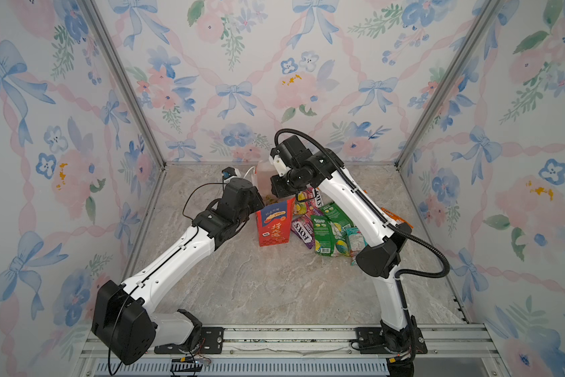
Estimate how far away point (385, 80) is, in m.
0.95
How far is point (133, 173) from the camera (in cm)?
103.0
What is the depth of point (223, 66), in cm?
91.1
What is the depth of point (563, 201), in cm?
56.1
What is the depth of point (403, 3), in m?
0.77
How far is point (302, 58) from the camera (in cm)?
89.5
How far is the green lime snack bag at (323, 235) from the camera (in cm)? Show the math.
Real size: about 16.3 cm
Edge pixels: (321, 214), (325, 256)
Size in pixels = sqrt((325 - 321)^2 + (256 - 214)^2) = 42 px
Focal length: about 250 px
Depth = focal length * real size / size in pixels = 250 * 16.3 / 42 = 97.0 cm
